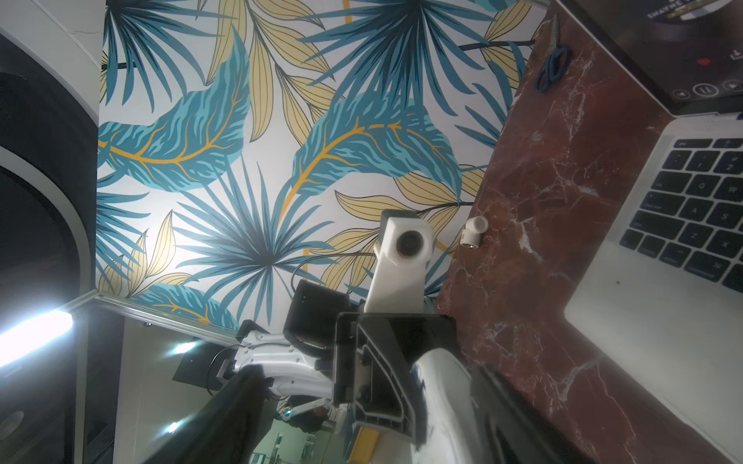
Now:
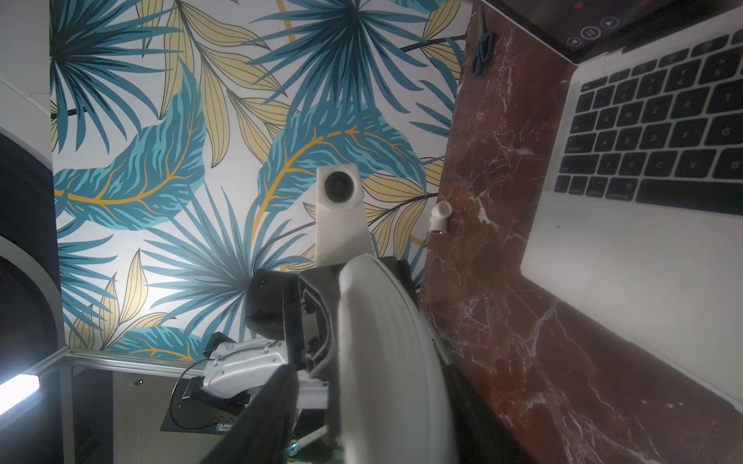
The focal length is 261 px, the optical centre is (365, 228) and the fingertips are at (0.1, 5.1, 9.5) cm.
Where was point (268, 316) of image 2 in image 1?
[306, 331]
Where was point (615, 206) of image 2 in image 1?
[694, 282]
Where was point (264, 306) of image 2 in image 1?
[304, 321]
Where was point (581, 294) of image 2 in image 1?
[632, 359]
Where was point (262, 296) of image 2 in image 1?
[303, 311]
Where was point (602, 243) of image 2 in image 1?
[670, 315]
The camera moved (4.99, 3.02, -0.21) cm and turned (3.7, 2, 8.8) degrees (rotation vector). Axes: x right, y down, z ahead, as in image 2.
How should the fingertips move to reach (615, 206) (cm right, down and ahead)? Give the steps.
In image 1: (694, 282)
Lens distortion: small
Without the rotation = (694, 282) rotated by (-3.7, -2, -8.8) degrees = (680, 248)
Parallax in x = 680 − 615 = 65 px
Pixels from centre = 680 − 365 = 315 px
Depth = (focal length × move right − pixels from centre × move ahead) ÷ parallax = (261 × 4.99 − 315 × (-0.21)) ÷ 65 = (1302.39 − (-66.15)) ÷ 65 = 1368.54 ÷ 65 = 21.1 cm
Right of the camera = (x − centre x) × depth ÷ focal length = (615 − 365) × 21.1 ÷ 261 = 20.2 cm
Down from the camera = (y − centre y) × depth ÷ focal length = (206 − 228) × 21.1 ÷ 261 = -1.8 cm
From the fingertips = (right, down, depth) − fingertips = (20.2, -1.8, 21.1) − (0.1, 5.1, 9.5) = (20.1, -6.9, 11.6) cm
Between the fingers? no
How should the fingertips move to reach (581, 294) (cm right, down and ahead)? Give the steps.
In image 1: (632, 359)
Lens distortion: small
Without the rotation = (632, 359) rotated by (-3.7, -2, -8.8) degrees = (639, 333)
Parallax in x = 639 − 581 = 58 px
Pixels from centre = 639 − 365 = 274 px
Depth = (focal length × move right − pixels from centre × move ahead) ÷ parallax = (261 × 4.99 − 274 × (-0.21)) ÷ 58 = (1302.39 − (-57.54)) ÷ 58 = 1359.93 ÷ 58 = 23.4 cm
Right of the camera ≈ 19.4 cm
Down from the camera ≈ 5.5 cm
From the fingertips = (right, down, depth) − fingertips = (19.4, 5.5, 23.4) − (0.1, 5.1, 9.5) = (19.3, 0.4, 13.9) cm
Between the fingers? no
